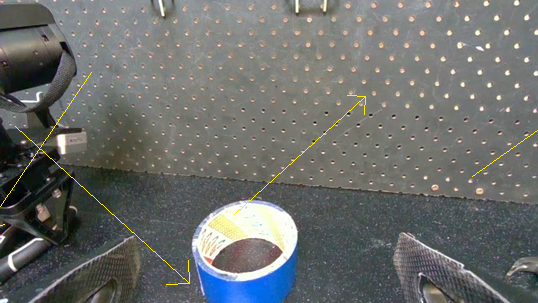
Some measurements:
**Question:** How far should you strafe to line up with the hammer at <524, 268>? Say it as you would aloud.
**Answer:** Right: nine inches.

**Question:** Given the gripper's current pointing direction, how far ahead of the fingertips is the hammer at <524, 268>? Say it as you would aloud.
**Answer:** Four inches.

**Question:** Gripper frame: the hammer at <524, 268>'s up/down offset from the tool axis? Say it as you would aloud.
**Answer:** Down: six inches.

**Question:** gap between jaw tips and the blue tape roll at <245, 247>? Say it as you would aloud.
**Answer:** Eight inches.

